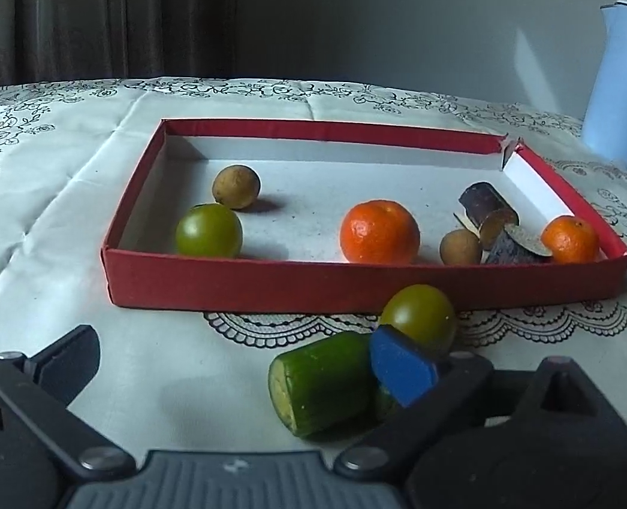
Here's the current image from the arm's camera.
Input: Please compute the straight-line distance between the surface at (x=403, y=29) and the surface at (x=255, y=299). A rough figure will do.
Output: About 43 in.
Input: Length of the straight line joining the surface at (x=171, y=53) and the surface at (x=401, y=342)? A rough figure will do.
Output: Roughly 44 in.
Input: What distance is the surface at (x=179, y=111) from the camera at? A rough figure will do.
Output: Somewhere near 17 in.
Input: Does the surface at (x=401, y=342) lie beyond 12 in of the camera? True or false?
Output: false
Input: Straight-line distance, the surface at (x=371, y=43) to the surface at (x=179, y=111)? A rough figure will do.
Output: Roughly 34 in in a straight line.
Input: The surface at (x=150, y=278) and the surface at (x=403, y=29): which is further from the camera?
Output: the surface at (x=403, y=29)
Input: The surface at (x=255, y=299): less than 20 in from camera? True or false?
Output: true
Input: depth from camera for the surface at (x=171, y=53)
A rough figure will do.
Output: It's 41 in away.
